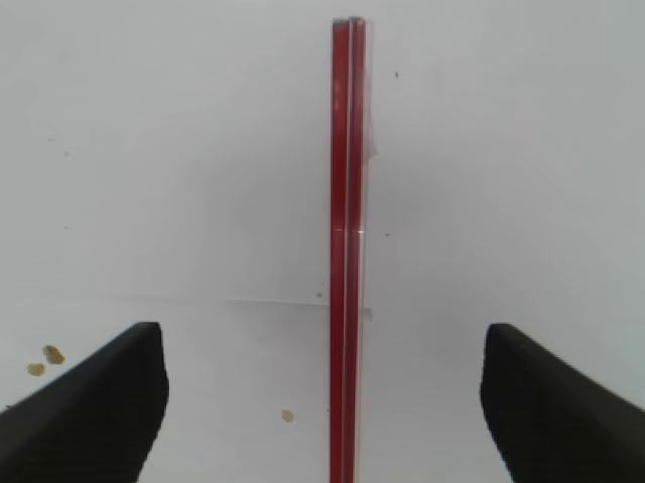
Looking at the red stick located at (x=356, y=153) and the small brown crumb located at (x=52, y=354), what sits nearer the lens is the red stick.
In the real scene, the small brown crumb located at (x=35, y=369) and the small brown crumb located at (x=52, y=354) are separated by 1.1 cm, point to point.
